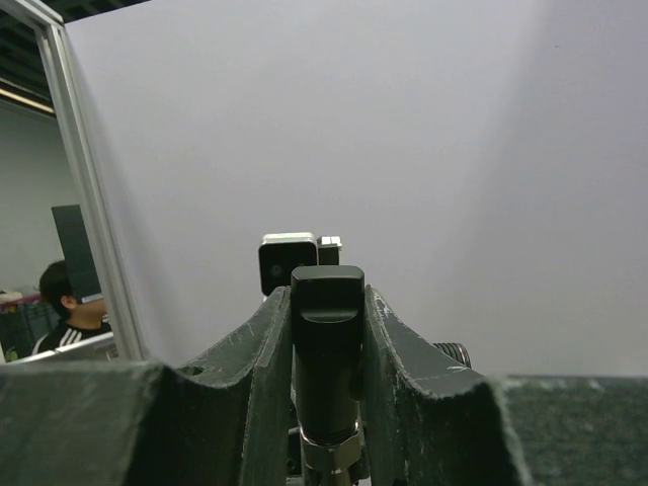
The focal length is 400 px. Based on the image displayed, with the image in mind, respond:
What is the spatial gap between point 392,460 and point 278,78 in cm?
65.8

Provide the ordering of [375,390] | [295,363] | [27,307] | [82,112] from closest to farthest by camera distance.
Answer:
[375,390] → [295,363] → [82,112] → [27,307]

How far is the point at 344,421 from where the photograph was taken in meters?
0.153

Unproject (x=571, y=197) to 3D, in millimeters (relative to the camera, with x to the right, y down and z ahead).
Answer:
(376, -81, 619)

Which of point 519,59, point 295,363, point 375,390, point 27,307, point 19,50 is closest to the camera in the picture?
point 375,390

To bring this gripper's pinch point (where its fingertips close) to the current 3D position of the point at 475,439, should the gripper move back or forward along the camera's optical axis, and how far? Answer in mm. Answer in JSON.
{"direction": "back", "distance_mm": 111}

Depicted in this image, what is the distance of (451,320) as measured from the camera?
0.642 metres

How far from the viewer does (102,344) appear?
1.002 m

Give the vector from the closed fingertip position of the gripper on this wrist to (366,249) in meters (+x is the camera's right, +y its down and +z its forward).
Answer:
(0.056, -0.017, 0.495)

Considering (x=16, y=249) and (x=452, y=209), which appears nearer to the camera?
(x=452, y=209)

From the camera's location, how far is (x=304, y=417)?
0.150 meters

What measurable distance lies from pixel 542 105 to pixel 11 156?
11.628 feet

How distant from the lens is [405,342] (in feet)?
0.304

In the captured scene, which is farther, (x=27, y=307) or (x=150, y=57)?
(x=27, y=307)

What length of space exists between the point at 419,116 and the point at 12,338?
120.80 inches

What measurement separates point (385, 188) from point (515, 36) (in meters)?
0.309

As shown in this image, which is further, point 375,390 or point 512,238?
point 512,238

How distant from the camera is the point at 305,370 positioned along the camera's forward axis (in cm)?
13.8

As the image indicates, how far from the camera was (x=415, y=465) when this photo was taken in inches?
2.37

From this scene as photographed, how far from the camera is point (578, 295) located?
62.7 cm

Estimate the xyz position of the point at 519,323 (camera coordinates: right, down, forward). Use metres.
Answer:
(0.301, 0.119, 0.635)

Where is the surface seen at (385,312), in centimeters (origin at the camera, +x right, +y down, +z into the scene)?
(1.5, 1.8, 11.5)

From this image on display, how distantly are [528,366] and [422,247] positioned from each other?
257 millimetres

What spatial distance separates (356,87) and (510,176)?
28.1cm

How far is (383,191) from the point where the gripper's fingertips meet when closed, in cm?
50.7

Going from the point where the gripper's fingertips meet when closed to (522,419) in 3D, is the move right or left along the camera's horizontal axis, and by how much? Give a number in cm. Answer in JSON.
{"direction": "right", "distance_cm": 1.7}

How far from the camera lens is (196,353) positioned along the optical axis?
0.670m
